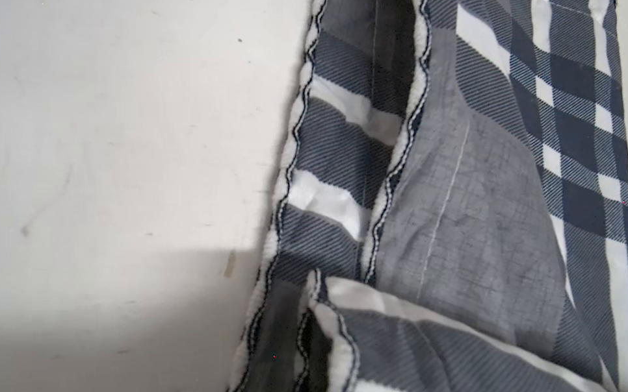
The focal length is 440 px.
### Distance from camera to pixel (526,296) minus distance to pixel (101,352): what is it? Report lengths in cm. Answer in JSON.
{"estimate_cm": 6.0}

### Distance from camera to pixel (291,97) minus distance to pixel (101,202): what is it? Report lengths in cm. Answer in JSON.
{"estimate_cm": 4.5}

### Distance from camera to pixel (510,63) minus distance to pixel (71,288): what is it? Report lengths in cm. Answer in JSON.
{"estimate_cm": 12.7}

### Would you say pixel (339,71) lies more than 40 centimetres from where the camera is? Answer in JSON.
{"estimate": false}

